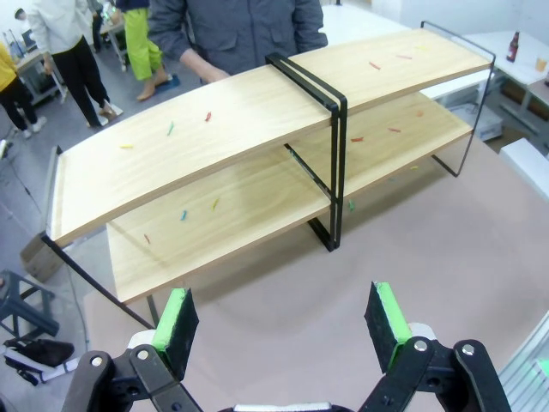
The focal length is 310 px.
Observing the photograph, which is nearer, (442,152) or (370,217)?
(370,217)

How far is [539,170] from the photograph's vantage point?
3.734 ft

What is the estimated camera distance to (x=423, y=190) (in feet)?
2.339

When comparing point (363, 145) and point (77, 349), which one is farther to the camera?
point (77, 349)

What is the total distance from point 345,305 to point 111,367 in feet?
1.776

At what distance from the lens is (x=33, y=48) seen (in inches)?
91.00

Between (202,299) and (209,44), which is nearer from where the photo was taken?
(202,299)

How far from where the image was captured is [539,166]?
1.151 metres

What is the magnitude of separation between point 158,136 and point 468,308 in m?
0.644

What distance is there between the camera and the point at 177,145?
0.395m

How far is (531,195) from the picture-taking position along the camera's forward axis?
0.654 m

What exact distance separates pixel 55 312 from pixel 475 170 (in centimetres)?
212.9

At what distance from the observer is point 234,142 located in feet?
1.254

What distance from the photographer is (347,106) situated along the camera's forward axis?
0.382 metres

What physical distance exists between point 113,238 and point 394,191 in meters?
0.634

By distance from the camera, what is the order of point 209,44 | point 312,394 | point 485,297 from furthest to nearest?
point 209,44, point 485,297, point 312,394

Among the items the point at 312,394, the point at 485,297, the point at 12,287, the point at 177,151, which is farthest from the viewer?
the point at 12,287

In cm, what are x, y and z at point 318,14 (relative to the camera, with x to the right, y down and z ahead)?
(12.1, -53.5, 72.6)

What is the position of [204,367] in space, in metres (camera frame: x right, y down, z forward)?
(-0.131, 0.296, 0.526)

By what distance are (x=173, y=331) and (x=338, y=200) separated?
0.441 meters

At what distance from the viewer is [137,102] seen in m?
2.458

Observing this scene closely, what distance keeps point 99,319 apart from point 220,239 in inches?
14.76

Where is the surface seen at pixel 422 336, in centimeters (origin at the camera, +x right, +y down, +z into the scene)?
(5.2, 4.4, 9.5)
